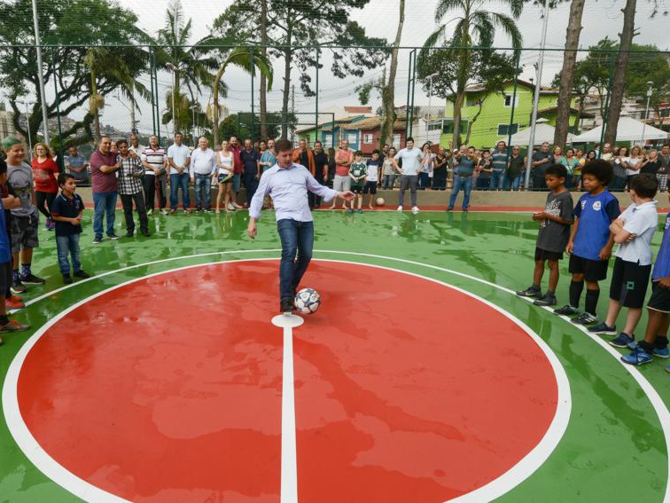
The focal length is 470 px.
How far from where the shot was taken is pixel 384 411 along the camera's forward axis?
11.8ft

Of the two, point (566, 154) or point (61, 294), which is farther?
point (566, 154)

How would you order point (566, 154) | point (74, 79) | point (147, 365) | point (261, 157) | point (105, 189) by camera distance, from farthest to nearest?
point (74, 79), point (566, 154), point (261, 157), point (105, 189), point (147, 365)

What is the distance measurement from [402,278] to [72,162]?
29.5ft

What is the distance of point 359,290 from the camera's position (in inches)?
253

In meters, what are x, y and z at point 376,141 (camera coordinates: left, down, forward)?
(-3.16, -8.41, 36.00)

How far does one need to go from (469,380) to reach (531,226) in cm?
881

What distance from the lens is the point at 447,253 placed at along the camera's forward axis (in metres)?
8.72

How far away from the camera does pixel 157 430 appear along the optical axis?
3329 millimetres

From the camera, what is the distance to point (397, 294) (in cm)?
628

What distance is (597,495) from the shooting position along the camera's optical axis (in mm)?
2797

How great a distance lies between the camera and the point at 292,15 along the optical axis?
22.9m

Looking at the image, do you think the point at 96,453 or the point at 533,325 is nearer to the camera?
the point at 96,453

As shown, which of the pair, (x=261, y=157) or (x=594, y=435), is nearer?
(x=594, y=435)

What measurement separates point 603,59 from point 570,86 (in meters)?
2.58

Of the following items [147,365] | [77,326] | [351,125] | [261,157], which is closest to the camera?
[147,365]

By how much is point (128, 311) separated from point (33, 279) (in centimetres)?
201

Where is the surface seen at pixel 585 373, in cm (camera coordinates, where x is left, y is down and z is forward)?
(-228, 111, 427)

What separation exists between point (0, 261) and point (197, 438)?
9.37 ft

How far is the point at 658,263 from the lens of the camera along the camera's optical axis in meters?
4.34

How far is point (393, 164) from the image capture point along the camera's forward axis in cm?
1388

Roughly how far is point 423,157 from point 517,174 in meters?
4.09

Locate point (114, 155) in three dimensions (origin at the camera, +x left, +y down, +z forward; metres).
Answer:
(4.14, -1.80, 8.90)
